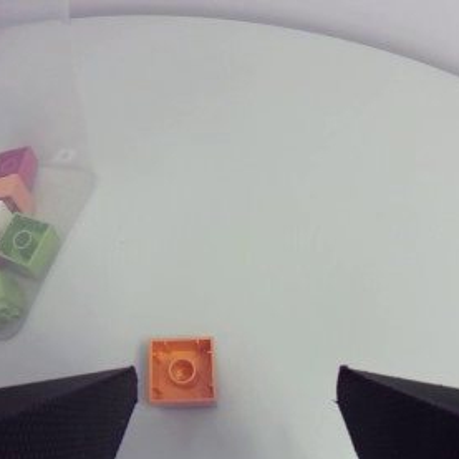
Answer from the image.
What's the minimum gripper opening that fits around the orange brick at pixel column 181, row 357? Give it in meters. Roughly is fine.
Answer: 0.03 meters
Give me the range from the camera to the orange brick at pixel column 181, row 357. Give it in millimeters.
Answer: 188 millimeters
